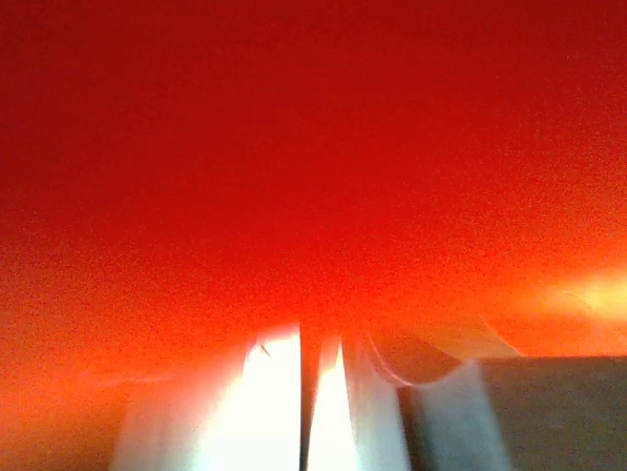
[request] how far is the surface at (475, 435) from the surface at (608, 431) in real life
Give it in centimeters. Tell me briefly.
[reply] Roughly 1.1 centimeters.
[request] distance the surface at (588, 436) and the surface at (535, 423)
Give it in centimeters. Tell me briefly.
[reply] Close to 0.4 centimeters.
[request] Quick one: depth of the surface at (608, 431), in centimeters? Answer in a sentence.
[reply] The depth is 3.0 centimeters.
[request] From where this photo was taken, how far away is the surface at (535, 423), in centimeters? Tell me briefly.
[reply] Around 3.1 centimeters.
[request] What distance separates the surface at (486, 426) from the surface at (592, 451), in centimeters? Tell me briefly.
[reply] Around 0.8 centimeters, point to point.
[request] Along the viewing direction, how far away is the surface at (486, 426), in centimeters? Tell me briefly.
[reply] 3.6 centimeters, roughly.
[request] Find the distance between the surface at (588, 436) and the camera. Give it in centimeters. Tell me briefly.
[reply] 3.0 centimeters.
